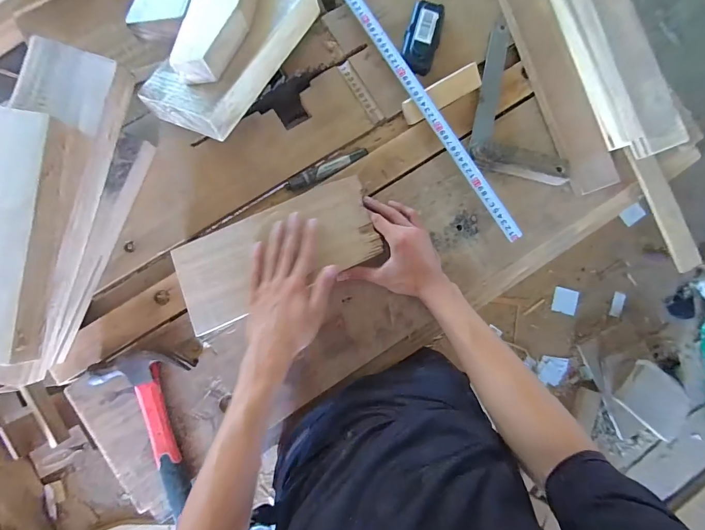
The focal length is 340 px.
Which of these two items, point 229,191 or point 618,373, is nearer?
point 229,191

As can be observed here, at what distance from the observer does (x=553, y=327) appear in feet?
4.591

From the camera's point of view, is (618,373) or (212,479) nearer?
(212,479)

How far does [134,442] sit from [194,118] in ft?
1.490

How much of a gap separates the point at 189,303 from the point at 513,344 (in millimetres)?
1278

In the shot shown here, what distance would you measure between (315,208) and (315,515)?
34.3cm

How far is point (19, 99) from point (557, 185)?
0.737m

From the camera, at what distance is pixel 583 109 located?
1.719 ft

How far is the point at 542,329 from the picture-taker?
140.0cm

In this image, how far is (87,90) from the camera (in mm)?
434

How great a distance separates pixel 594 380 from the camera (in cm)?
135.6

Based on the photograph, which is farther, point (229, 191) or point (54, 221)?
point (229, 191)

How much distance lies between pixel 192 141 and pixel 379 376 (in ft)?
1.426

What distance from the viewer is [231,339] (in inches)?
19.30

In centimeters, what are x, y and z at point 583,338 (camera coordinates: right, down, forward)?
(94.9, 30.3, 138.9)

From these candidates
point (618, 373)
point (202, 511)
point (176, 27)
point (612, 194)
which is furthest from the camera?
point (618, 373)

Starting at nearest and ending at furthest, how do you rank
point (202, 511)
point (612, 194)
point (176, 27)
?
point (202, 511)
point (176, 27)
point (612, 194)

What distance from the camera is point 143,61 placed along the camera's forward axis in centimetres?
54.4

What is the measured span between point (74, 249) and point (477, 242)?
0.552 meters

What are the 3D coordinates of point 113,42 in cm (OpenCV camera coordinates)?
(-37.7, -35.1, 53.4)

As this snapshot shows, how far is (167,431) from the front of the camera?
0.460m

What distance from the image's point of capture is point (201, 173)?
0.489m

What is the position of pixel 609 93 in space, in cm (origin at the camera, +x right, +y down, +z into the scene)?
(37.4, -24.9, 49.1)
